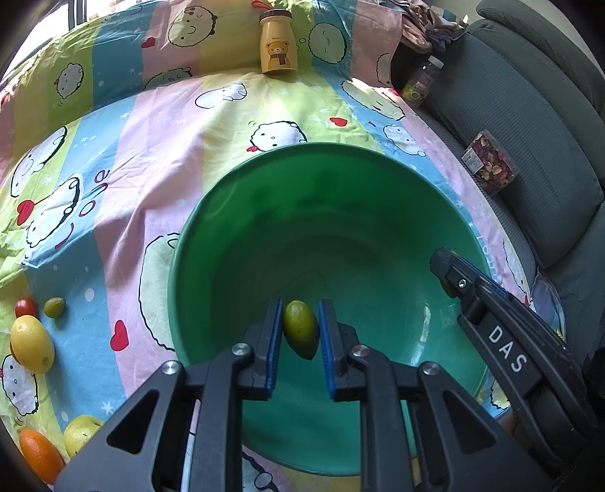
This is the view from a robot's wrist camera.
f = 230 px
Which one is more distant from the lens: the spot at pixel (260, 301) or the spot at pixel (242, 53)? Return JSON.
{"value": "spot at pixel (242, 53)"}
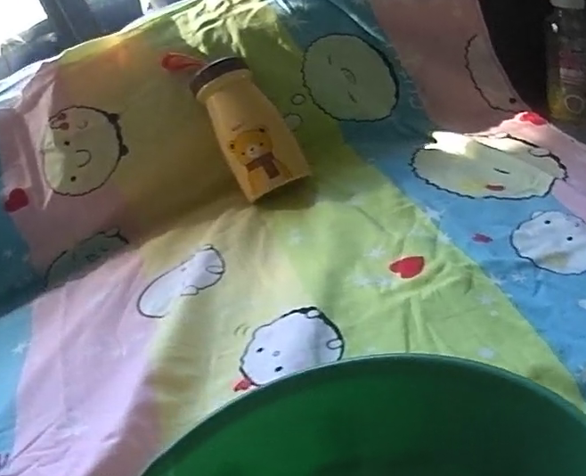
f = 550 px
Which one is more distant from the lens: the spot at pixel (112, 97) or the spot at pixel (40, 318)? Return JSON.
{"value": "spot at pixel (112, 97)"}
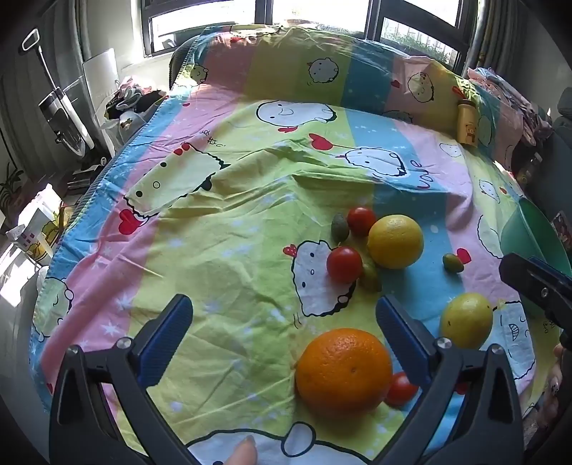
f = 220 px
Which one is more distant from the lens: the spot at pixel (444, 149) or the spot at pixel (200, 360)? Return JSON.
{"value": "spot at pixel (444, 149)"}
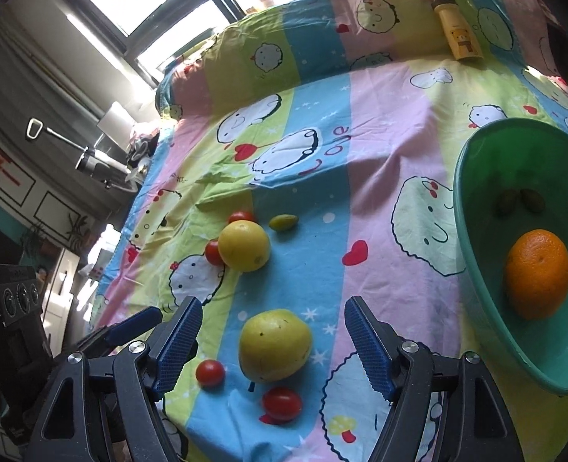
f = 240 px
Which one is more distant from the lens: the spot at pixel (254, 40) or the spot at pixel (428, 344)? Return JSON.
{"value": "spot at pixel (254, 40)"}
